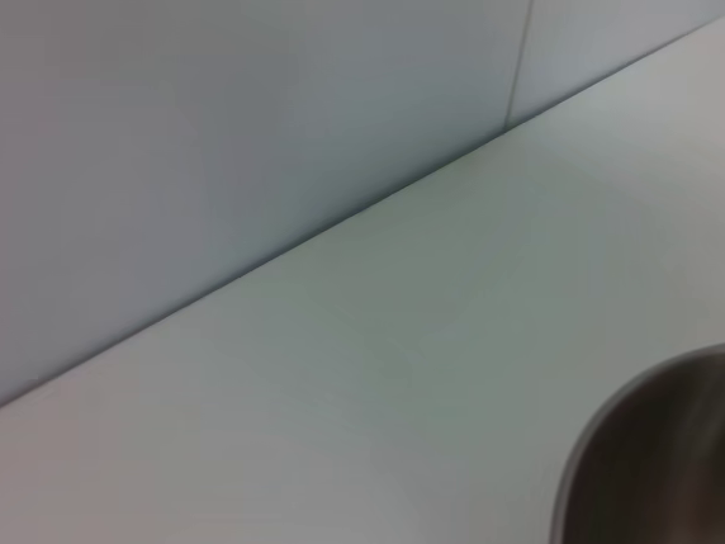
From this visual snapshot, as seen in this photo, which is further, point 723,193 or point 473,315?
point 723,193

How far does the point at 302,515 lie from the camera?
0.286 metres

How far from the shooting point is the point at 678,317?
37.5 cm

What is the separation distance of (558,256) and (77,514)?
0.854 ft

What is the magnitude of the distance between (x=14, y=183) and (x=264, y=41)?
0.400 feet

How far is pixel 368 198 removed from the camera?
1.494 feet

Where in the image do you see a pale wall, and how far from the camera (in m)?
(211, 126), 0.347 m

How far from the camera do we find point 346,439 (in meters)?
0.313

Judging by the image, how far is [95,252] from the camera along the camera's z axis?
338mm

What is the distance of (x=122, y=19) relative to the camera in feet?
0.954

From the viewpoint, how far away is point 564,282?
1.289 ft

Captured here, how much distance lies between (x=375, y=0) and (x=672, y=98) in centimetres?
27.1

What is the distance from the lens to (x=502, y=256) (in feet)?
1.335

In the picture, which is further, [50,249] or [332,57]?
[332,57]

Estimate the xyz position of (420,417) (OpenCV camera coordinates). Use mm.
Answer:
(24, 61, 323)

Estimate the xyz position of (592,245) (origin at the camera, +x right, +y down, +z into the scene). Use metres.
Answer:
(0.123, -0.014, 0.417)

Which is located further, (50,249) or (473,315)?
(473,315)

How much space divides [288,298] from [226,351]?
4.4cm
